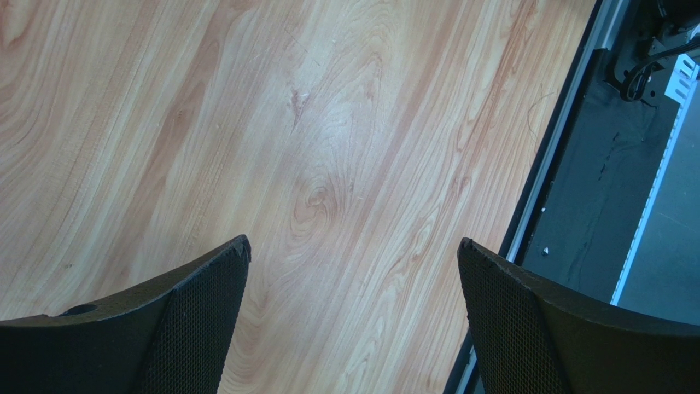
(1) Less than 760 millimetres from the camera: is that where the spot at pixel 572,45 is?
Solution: yes
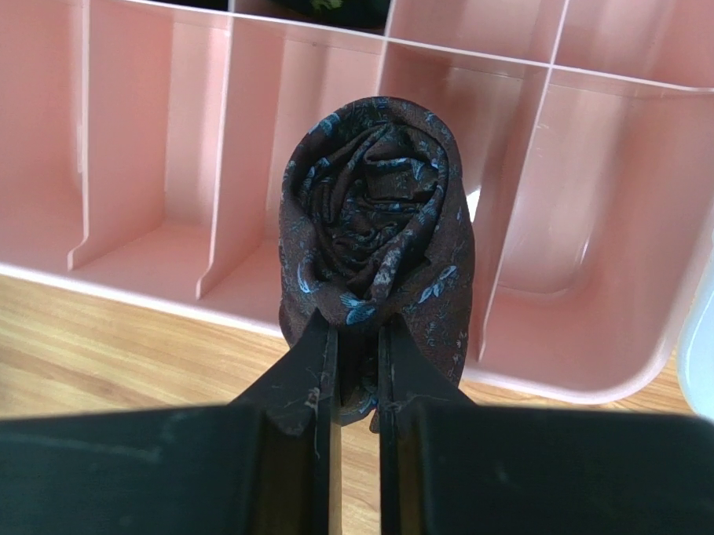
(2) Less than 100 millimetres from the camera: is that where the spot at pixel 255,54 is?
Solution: no
